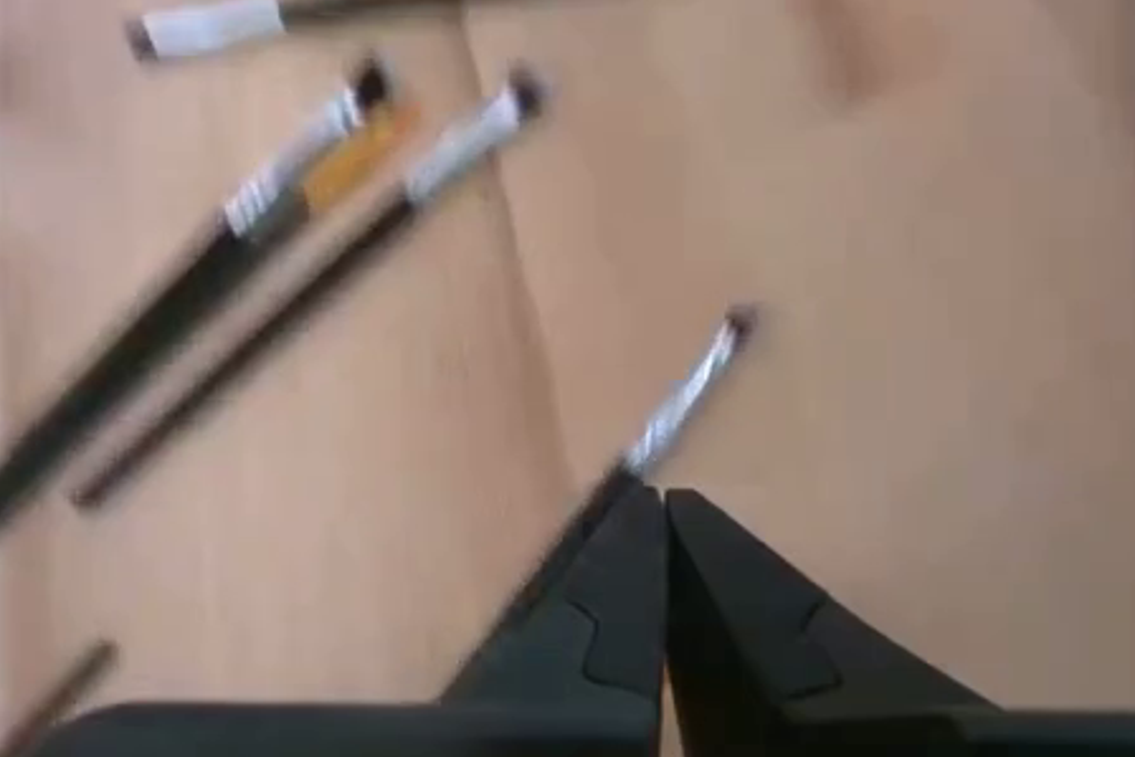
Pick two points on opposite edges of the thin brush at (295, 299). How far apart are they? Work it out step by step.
Actual size ≈ 14.2 cm
Endpoints: (73, 498), (536, 85)
Apparent size = √((536 − 73)² + (498 − 85)²) = 620 px
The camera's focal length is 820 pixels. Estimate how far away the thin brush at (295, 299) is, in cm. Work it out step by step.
Depth = focal length × actual size / apparent size = 820 × 14.2 / 620 = 18.8 cm
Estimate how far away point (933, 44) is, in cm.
16.0
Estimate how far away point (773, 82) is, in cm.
16.8
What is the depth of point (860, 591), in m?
0.140
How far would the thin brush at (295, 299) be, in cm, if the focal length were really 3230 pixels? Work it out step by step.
Depth = focal length × actual size / apparent size = 3230 × 14.2 / 620 = 74.0 cm
